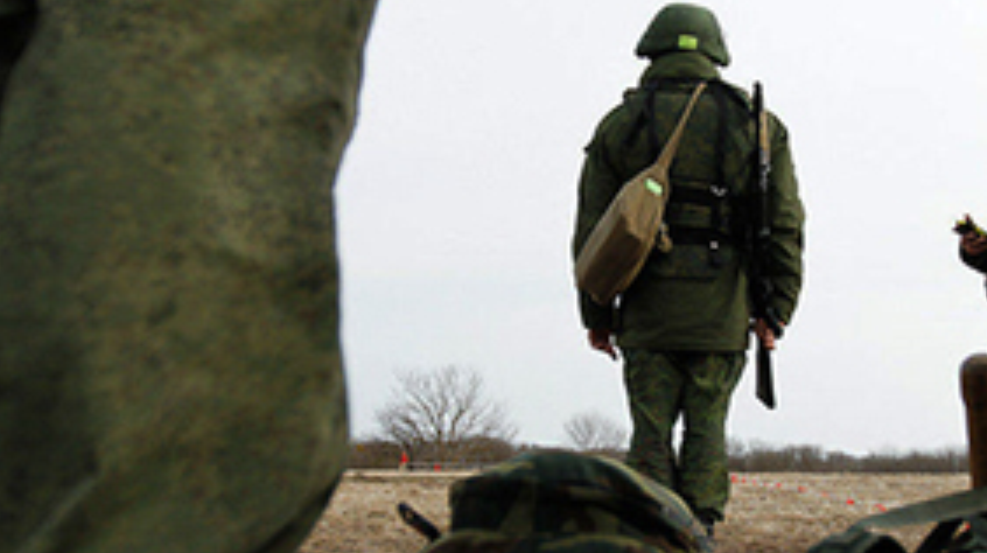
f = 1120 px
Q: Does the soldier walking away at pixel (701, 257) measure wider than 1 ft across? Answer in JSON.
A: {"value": true}
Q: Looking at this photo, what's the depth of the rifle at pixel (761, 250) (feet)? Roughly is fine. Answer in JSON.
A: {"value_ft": 12}
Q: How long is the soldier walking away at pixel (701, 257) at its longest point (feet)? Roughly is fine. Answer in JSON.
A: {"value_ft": 5}
